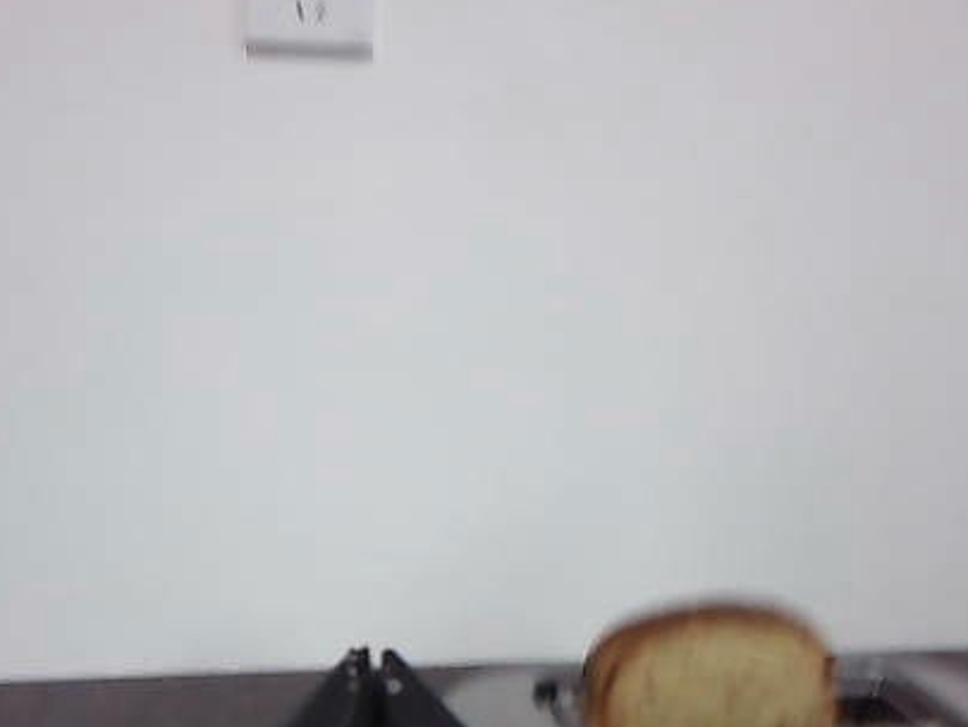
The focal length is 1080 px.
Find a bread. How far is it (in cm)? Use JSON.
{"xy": [723, 675], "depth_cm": 43.7}
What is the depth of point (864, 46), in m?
0.799
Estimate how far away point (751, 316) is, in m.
0.847
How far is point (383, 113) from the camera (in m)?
0.769
